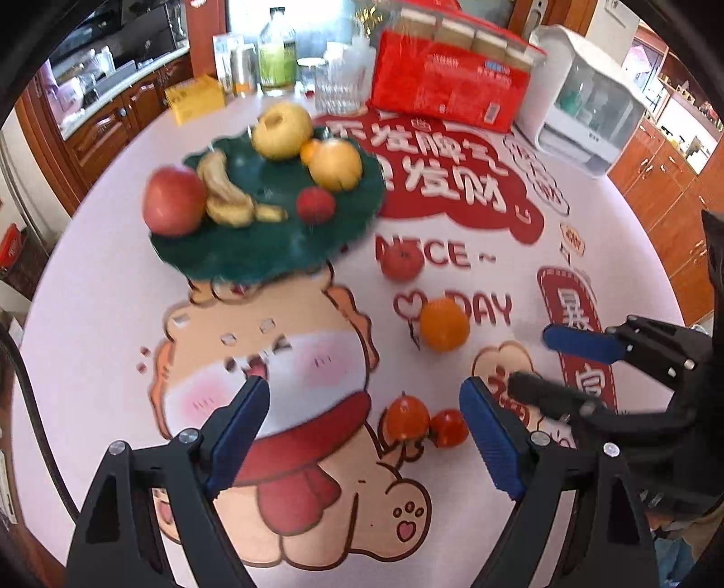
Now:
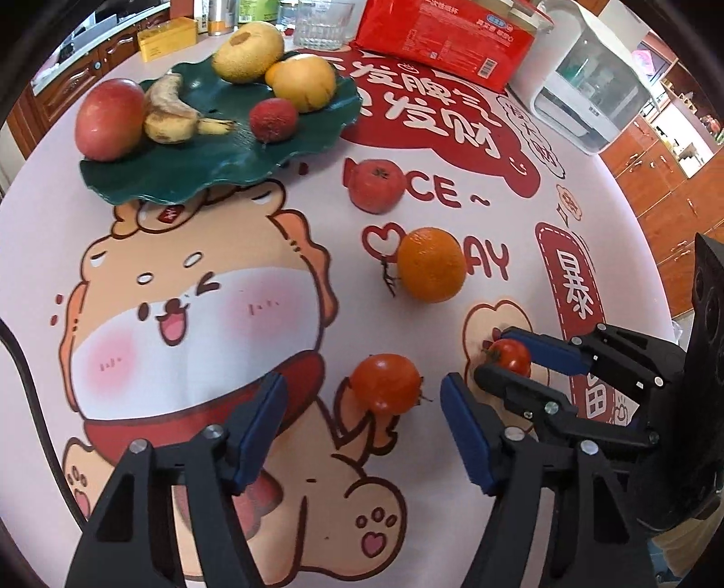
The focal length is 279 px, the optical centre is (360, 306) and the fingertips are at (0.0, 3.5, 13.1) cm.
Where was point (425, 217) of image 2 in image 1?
[441, 282]
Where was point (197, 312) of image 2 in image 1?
[275, 365]
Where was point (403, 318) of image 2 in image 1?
[426, 363]
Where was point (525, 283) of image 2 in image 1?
[526, 325]
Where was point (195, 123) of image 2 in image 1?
[253, 212]
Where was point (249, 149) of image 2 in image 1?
[299, 232]
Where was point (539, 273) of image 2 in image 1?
[540, 314]
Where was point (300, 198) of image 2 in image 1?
[344, 273]
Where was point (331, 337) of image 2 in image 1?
[374, 380]
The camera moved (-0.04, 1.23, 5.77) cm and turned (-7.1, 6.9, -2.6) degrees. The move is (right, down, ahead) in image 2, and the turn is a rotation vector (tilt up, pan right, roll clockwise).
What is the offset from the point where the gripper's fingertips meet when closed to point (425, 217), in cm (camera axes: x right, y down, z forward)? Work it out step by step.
In image 1: (441, 282)
Lens distortion: too large to triangulate
Estimated depth: about 18.1 cm
Right of the camera: about 4.5 cm
Down from the camera: about -6.1 cm
Offset = (right, down, depth) - fingertips = (4.5, -6.1, 18.1) - (0.0, 3.5, 13.1) = (4.5, -9.6, 5.0) cm
Between the fingers? no
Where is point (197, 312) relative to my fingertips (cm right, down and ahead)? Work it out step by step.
In image 1: (275, 365)
Lens distortion: too large to triangulate
Estimated depth: about 12.5 cm
Right of the camera: about -8.3 cm
Down from the camera: about 0.3 cm
Offset = (right, down, depth) - fingertips = (-8.3, 0.3, 12.5) - (0.0, 3.5, 13.1) = (-8.3, -3.2, -0.6) cm
Between the fingers? no
